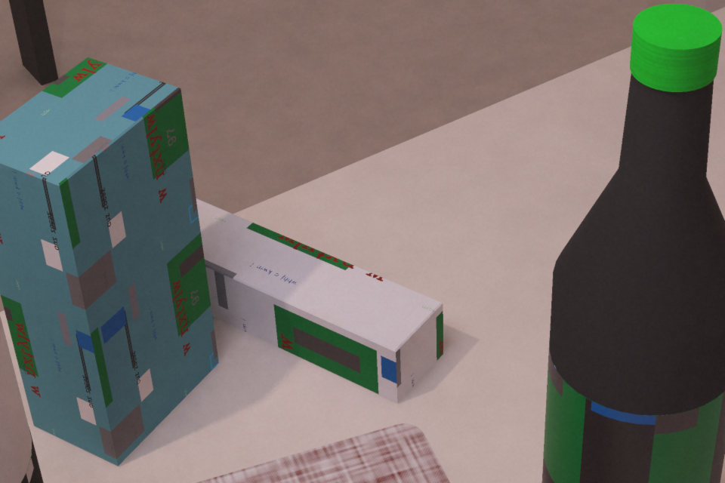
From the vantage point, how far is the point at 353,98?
2.66 metres

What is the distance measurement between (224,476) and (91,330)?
0.11 meters

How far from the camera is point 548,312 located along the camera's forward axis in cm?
85.7

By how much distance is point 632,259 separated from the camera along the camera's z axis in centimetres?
55.7

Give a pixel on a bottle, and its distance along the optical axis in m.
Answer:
[646, 283], 0.558 m

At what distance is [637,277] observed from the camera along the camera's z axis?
0.56m

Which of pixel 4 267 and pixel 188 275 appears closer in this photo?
pixel 4 267

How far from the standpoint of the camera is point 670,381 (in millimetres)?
575

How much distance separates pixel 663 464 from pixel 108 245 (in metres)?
0.28

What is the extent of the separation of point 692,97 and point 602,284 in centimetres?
8.3

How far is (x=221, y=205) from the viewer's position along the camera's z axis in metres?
2.44

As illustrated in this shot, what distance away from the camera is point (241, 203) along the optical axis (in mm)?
2438

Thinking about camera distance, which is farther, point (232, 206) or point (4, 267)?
point (232, 206)

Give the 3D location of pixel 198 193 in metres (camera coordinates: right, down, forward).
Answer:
(-0.265, -0.078, 2.463)

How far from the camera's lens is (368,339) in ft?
2.59

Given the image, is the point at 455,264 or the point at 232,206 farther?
the point at 232,206

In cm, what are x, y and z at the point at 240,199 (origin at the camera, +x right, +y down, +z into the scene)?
(-19.6, -6.7, 244.6)

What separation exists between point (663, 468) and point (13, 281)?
321 mm
